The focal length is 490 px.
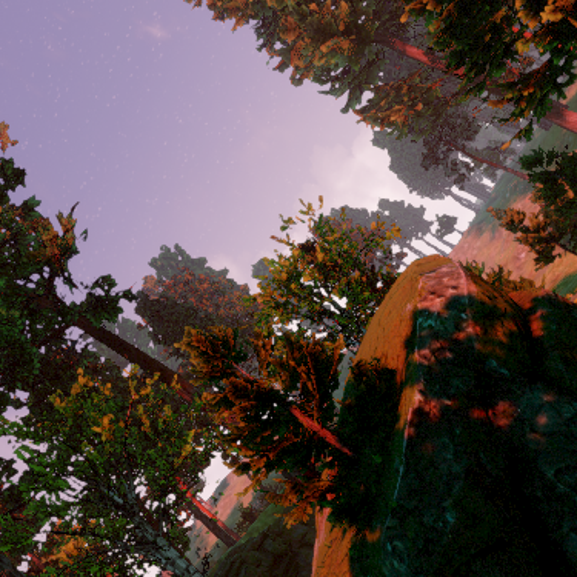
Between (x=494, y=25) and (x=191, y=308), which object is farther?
(x=191, y=308)

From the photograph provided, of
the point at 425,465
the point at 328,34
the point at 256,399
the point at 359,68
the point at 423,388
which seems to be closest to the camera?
the point at 425,465

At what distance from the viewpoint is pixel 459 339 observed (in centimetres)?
690

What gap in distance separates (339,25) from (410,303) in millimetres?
61053

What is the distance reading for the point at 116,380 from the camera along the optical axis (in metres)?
52.5

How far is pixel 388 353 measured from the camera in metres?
8.17

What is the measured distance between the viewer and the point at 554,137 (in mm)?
68004

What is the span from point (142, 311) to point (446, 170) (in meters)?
48.4

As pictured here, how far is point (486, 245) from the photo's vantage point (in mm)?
74117

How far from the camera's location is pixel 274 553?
34.3m

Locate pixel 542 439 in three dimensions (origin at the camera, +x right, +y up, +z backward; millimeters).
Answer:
(3051, -1832, -5741)

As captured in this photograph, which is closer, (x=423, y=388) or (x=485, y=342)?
(x=423, y=388)

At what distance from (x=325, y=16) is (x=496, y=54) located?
2045 inches

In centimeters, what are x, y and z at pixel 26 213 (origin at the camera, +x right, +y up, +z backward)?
(-1928, 535, -3716)

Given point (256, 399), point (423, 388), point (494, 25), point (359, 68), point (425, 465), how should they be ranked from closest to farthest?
point (425, 465) → point (423, 388) → point (256, 399) → point (494, 25) → point (359, 68)

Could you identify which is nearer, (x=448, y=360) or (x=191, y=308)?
(x=448, y=360)

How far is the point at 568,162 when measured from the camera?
2421 centimetres

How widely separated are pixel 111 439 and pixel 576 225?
2860cm

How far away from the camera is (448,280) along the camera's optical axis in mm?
7804

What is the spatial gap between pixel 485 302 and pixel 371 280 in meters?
25.1

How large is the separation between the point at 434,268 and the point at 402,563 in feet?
16.1

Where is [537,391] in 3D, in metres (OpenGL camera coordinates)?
(3.19, -1.34, -6.17)

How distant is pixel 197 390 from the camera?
3161 centimetres
